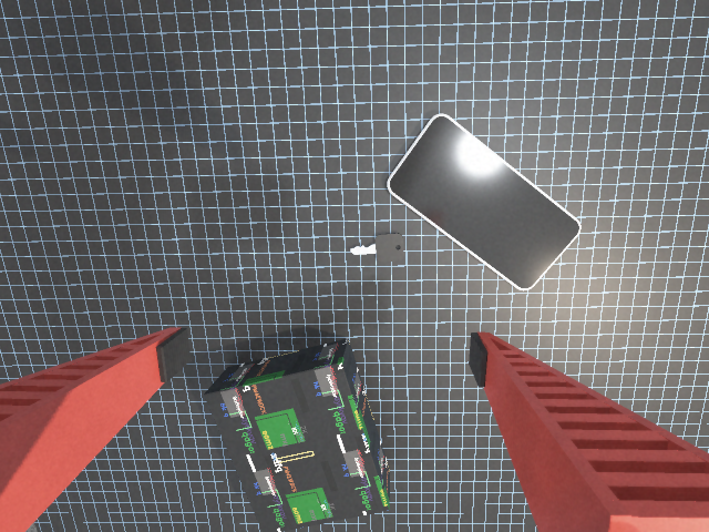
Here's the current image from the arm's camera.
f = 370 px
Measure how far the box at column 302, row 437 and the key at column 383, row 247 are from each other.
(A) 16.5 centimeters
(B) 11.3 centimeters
A

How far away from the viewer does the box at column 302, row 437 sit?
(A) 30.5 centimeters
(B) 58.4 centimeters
A

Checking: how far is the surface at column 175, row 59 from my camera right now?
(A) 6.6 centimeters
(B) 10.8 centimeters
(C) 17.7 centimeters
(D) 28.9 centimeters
D

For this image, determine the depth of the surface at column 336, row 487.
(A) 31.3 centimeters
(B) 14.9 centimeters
A

